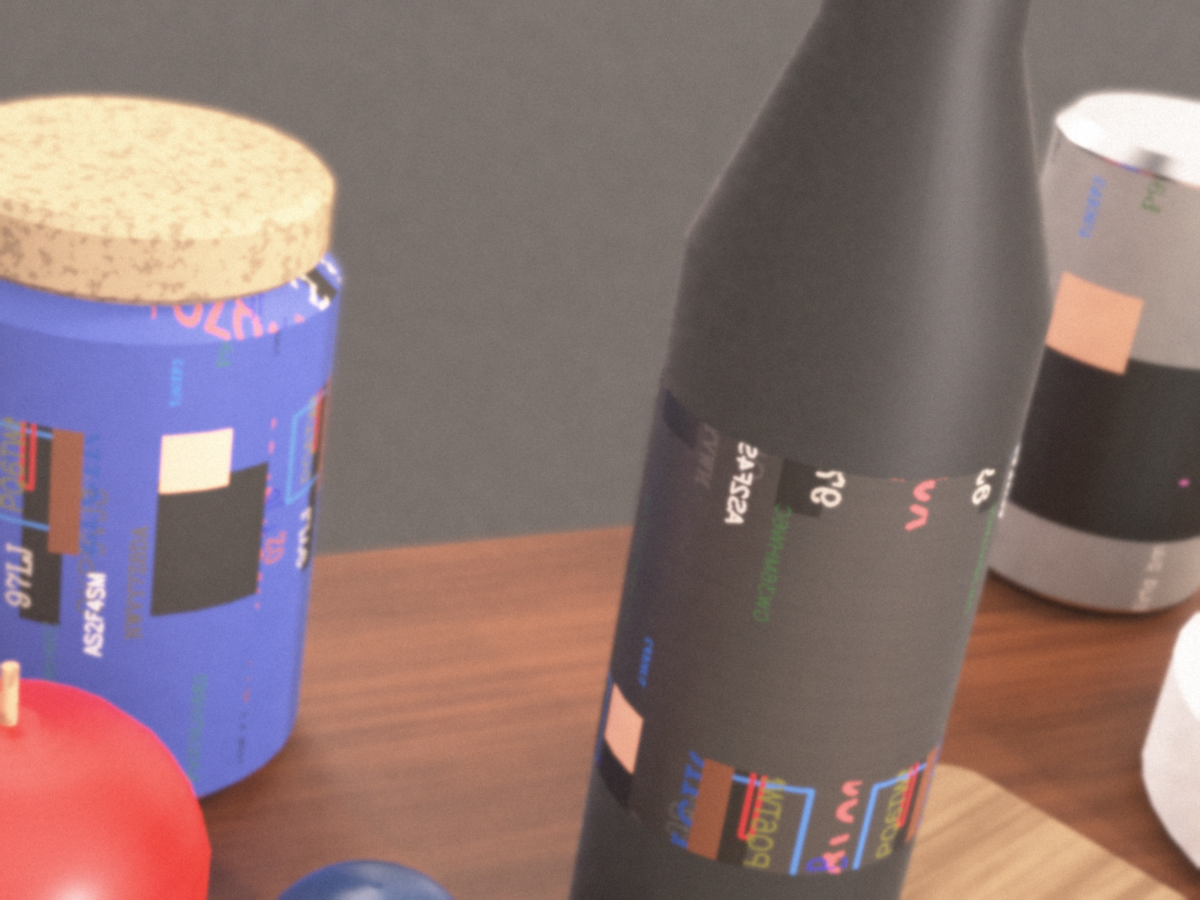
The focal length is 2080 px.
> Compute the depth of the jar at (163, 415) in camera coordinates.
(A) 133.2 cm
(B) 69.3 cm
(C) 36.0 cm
(C)
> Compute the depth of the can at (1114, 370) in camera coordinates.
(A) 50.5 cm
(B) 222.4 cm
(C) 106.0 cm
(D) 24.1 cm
(A)
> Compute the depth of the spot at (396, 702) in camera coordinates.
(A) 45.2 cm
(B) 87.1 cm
(A)
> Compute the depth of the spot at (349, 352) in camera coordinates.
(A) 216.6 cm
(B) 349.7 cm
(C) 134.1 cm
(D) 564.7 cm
(A)
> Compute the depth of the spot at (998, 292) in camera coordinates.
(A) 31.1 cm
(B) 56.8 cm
(A)
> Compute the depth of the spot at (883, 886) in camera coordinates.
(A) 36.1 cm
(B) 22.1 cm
(A)
